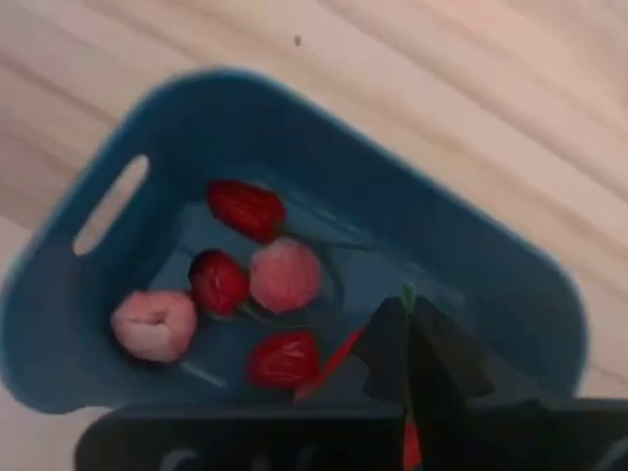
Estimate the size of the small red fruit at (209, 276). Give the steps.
Actual size ≈ 2.2 cm
Opposite edges: (193, 261), (239, 304)
Apparent size = √((239 - 193)² + (304 - 261)²) = 63 px
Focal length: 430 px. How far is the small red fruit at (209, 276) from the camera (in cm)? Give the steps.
Depth = focal length · actual size / apparent size = 430 · 2.2 / 63 = 15.0 cm
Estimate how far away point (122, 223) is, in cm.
14.2
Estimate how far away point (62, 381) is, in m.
0.113
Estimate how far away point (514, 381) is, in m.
0.064
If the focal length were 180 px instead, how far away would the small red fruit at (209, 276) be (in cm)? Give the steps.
Depth = focal length · actual size / apparent size = 180 · 2.2 / 63 = 6.3 cm
